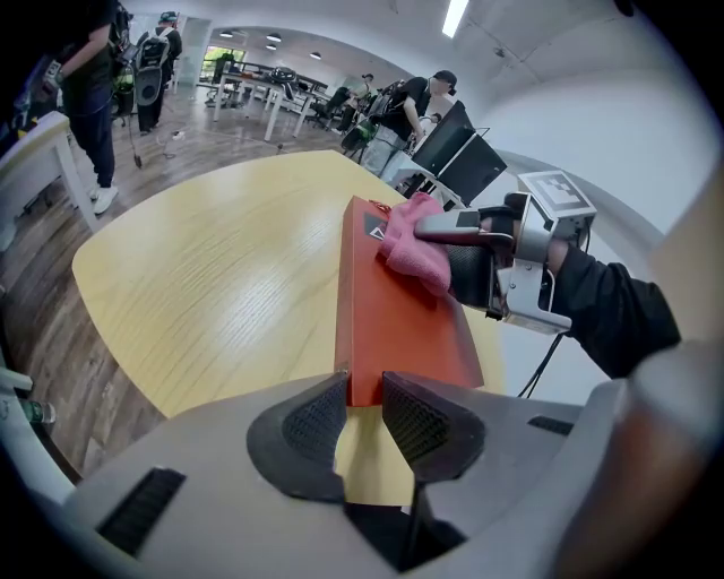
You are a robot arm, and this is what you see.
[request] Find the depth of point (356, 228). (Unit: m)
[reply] Roughly 0.192 m
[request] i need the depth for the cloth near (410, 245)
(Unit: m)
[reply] Roughly 0.185 m
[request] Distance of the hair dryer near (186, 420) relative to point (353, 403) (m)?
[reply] Hair dryer not found
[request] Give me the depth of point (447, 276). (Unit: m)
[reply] Roughly 0.175 m
